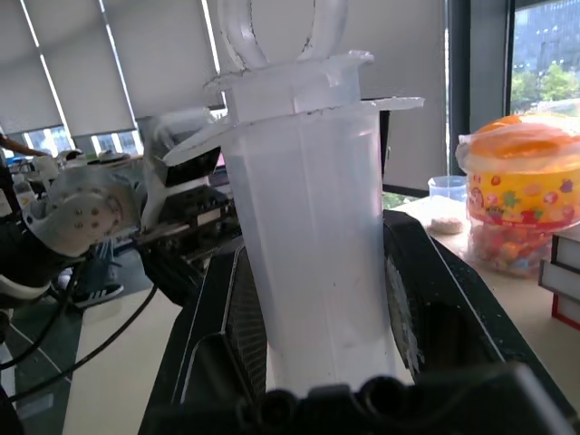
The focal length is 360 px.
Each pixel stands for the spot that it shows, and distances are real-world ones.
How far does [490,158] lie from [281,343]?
0.461 metres

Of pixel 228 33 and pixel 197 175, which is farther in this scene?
pixel 197 175

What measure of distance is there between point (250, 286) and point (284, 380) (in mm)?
27

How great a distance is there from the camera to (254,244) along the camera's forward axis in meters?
0.078

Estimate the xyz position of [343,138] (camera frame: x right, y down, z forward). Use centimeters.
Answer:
(1.2, -1.5, 6.9)

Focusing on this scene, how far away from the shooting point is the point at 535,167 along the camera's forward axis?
41.9 cm

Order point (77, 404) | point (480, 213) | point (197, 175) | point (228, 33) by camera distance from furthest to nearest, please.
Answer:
point (480, 213)
point (77, 404)
point (197, 175)
point (228, 33)

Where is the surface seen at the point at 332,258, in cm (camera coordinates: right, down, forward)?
(1.0, 0.9, 7.5)

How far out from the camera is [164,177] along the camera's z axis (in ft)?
0.750

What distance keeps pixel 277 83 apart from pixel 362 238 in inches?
1.42

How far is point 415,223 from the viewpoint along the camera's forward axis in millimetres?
80

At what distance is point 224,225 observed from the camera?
243mm

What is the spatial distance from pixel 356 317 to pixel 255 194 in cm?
3.7

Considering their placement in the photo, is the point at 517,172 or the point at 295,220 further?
the point at 517,172

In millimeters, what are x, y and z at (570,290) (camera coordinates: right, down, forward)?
(294, 75, 361)

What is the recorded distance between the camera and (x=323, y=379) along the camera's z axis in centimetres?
8.8

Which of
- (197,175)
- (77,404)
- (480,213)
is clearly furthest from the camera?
(480,213)

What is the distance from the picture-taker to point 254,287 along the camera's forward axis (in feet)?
0.278

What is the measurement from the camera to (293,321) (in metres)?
0.082

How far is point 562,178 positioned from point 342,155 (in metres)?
0.469

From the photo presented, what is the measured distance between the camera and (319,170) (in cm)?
6.9

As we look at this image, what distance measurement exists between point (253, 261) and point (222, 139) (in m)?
0.028

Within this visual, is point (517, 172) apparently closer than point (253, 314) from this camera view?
No
